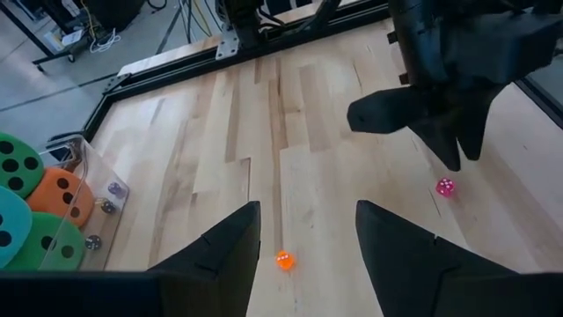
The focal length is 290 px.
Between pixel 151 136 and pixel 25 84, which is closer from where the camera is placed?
pixel 151 136

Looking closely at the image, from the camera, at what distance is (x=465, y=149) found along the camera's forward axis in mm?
283

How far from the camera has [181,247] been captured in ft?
1.159

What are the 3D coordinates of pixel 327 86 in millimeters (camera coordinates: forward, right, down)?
(472, 72, -124)

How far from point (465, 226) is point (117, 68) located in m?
3.828

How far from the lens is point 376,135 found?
0.377 metres

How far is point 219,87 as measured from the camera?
57.2 centimetres

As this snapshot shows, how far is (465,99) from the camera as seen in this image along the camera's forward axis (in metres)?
0.259

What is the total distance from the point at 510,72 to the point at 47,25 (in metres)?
5.889

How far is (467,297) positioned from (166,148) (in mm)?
503

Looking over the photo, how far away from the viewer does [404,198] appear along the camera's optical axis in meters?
0.310

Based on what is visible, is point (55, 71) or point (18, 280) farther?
point (55, 71)

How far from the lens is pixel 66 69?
12.376 ft

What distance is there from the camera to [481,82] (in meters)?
0.245

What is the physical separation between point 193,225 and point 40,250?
17.6cm

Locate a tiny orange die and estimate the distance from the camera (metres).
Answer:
[285, 259], 0.291 metres

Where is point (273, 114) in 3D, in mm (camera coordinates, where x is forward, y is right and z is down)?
(469, -18, -78)
